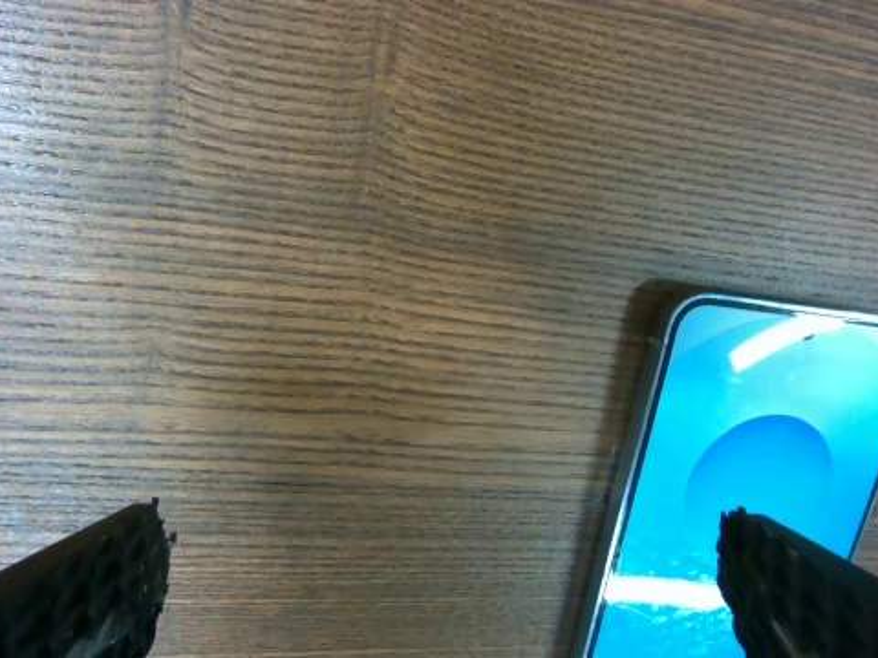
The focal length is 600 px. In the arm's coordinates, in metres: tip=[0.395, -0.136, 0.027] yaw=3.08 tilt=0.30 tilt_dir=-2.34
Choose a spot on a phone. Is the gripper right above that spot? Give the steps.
Phone: pixel (776, 392)
Spot straight below the gripper: (417, 443)
Offset right in the image ~ 0.084 m
Offset up in the image ~ 0.010 m
Image right, in the arm's axes = (cos(yaw), sin(yaw)) = (cos(3.08), sin(3.08)) = (-0.998, 0.062)
Image up, in the arm's axes = (-sin(yaw), cos(yaw)) = (-0.062, -0.998)
Move = offset right * image right + offset up * image up = 0.084 * (-0.998, 0.062) + 0.010 * (-0.062, -0.998) = (-0.084, -0.005) m
New position = tip + move = (0.395, -0.136) + (-0.084, -0.005) = (0.311, -0.141) m
Length of the move = sqrt((-0.084)**2 + (-0.005)**2) = 0.084 m
Lined up (within 0.02 m)? 0.084 >= 0.02, so no
